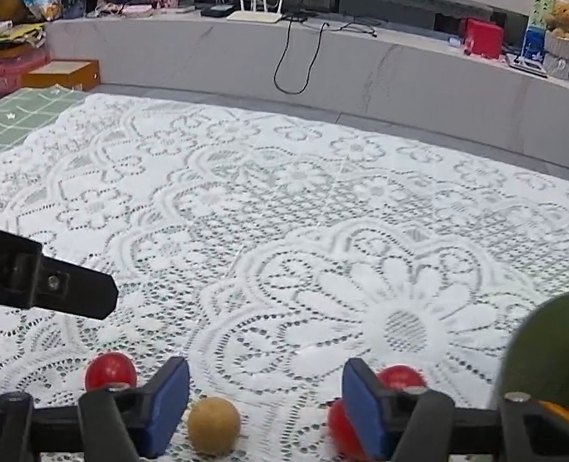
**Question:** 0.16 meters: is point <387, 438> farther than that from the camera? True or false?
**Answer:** False

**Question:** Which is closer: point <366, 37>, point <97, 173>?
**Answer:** point <97, 173>

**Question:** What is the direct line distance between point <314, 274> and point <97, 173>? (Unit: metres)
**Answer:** 0.245

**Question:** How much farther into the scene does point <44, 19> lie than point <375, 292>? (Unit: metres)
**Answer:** 1.554

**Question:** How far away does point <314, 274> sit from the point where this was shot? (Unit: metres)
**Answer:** 0.330

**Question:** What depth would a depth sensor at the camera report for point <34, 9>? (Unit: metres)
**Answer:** 1.855

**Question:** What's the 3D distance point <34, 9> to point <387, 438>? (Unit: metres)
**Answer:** 2.428

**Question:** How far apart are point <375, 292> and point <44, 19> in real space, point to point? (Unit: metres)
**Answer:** 2.236

